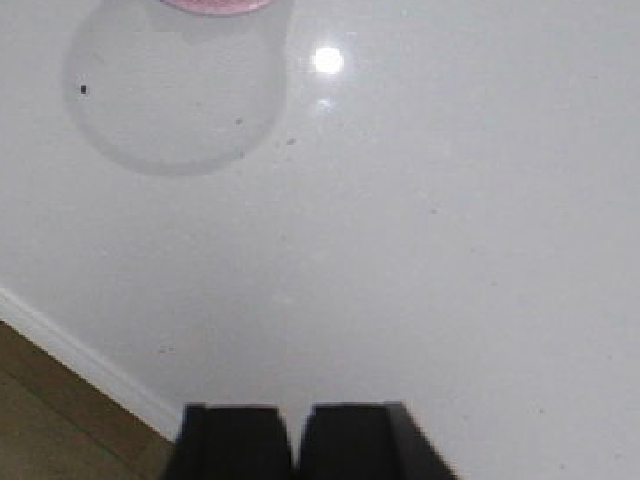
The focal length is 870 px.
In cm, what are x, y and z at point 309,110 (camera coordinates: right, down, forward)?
(-0.5, -5.5, 36.7)

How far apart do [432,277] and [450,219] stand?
0.027 metres

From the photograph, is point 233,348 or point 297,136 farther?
point 297,136

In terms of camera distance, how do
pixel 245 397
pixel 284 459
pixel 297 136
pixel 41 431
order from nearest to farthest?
pixel 284 459
pixel 245 397
pixel 297 136
pixel 41 431

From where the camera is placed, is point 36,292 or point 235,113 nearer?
point 36,292

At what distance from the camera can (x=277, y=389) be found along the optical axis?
32.4 centimetres

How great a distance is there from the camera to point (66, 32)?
36.7 centimetres

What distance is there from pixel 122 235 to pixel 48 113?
2.46 inches

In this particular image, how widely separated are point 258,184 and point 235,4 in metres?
0.082

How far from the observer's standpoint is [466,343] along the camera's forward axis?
338 millimetres

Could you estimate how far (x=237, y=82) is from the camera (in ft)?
1.206

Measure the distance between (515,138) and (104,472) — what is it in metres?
0.788

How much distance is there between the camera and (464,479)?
1.049 feet

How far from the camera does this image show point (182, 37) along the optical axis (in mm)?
372

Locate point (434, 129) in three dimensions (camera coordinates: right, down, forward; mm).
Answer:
(48, -47, 370)

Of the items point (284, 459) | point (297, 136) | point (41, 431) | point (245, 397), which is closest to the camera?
point (284, 459)

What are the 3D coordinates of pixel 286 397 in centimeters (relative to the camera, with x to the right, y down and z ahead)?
(-1.3, 5.9, 32.3)

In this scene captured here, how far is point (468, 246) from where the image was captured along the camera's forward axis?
35.2cm

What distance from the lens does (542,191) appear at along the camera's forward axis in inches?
14.35

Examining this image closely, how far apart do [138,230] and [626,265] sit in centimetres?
19.6

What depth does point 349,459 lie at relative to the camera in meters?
0.105

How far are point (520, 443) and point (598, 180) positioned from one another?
116mm

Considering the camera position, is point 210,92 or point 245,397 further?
point 210,92
